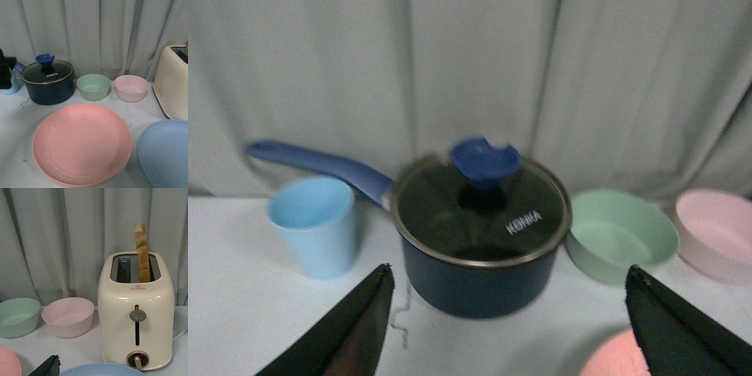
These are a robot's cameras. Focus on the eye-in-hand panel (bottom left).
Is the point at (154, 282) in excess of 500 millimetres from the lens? no
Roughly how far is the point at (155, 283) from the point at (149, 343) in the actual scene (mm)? Estimated: 98 millimetres.
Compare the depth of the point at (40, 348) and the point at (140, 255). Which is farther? The point at (40, 348) is more distant.
